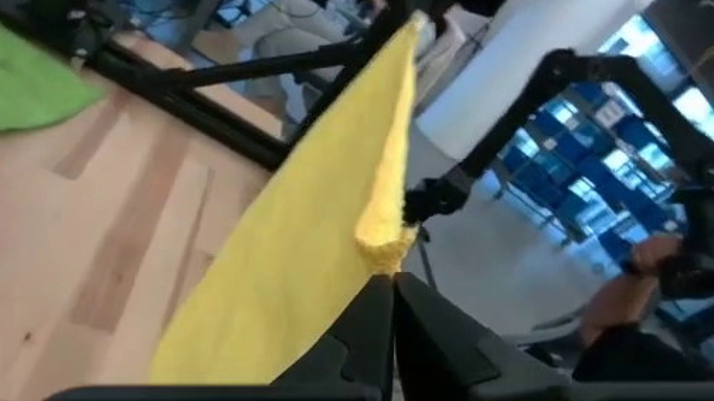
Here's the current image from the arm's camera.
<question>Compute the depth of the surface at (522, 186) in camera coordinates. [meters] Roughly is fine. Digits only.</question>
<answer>4.6</answer>
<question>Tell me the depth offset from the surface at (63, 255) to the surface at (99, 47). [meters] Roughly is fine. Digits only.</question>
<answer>0.2</answer>
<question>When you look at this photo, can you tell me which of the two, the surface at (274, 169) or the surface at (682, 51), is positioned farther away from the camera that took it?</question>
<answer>surface at (682, 51)</answer>
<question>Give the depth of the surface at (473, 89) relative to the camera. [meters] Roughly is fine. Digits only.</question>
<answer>4.2</answer>
